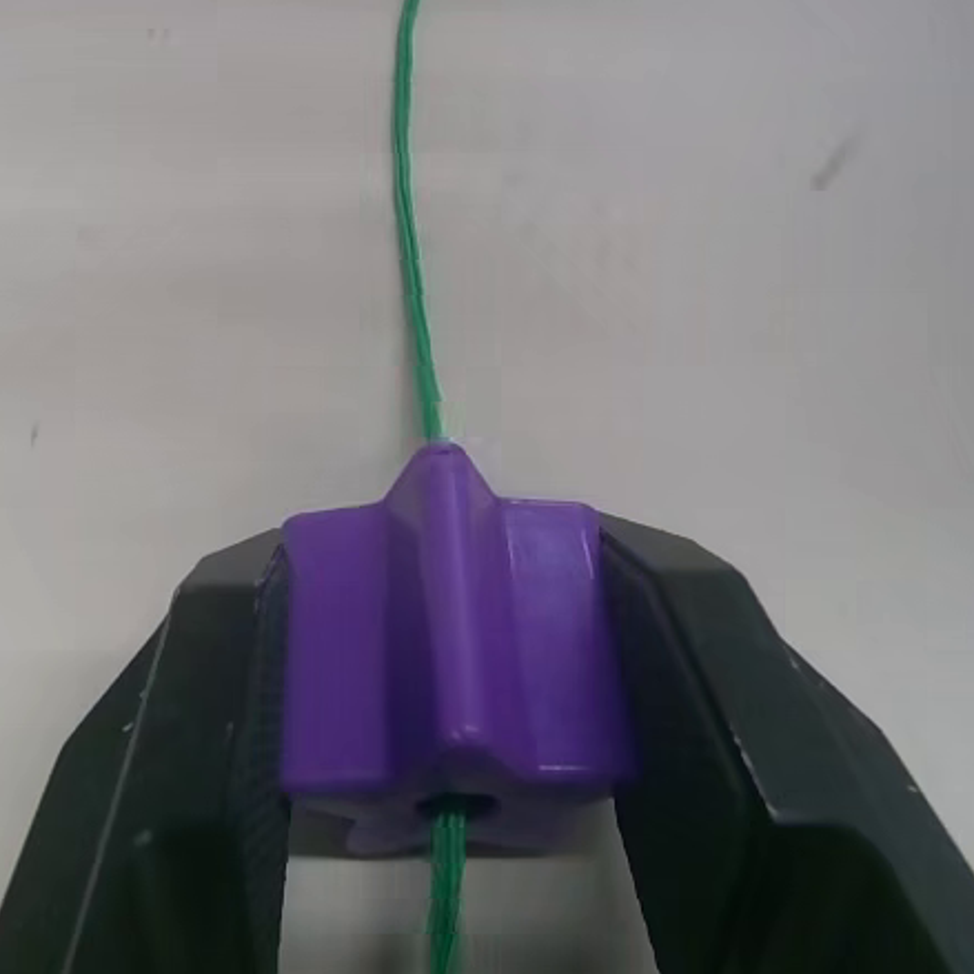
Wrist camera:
the purple block span across - 3.0 centimeters
